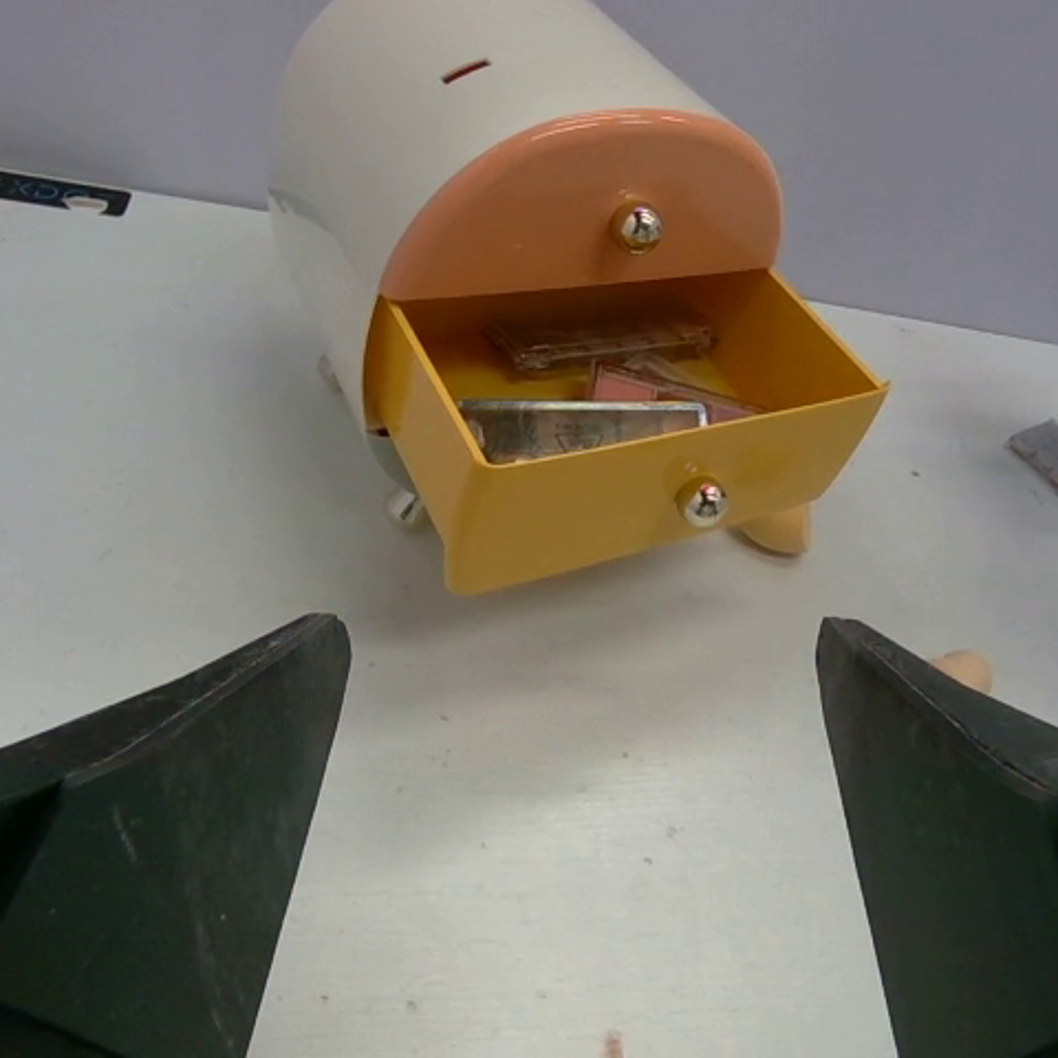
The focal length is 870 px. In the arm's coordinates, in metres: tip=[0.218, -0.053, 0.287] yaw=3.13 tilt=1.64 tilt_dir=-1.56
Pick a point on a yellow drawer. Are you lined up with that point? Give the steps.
Yellow drawer: pixel (516, 523)
Spot straight below the gripper: (399, 1037)
Gap right in the picture ≈ 0.004 m
Gap up in the picture ≈ 0.152 m
Picture right, in the arm's axes = (cos(yaw), sin(yaw)) = (cos(3.13), sin(3.13)) = (-1.000, 0.012)
Picture up, in the arm's axes = (-sin(yaw), cos(yaw)) = (-0.012, -1.000)
Move = gap right * picture right + gap up * picture up = 0.004 * (-1.000, 0.012) + 0.152 * (-0.012, -1.000) = (-0.006, -0.152) m
New position = tip + move = (0.218, -0.053) + (-0.006, -0.152) = (0.212, -0.205) m
Distance to move = sqrt((-0.006)^2 + (-0.152)^2) = 0.152 m
Lined up (within 0.02 m)? 0.152 >= 0.02, so no
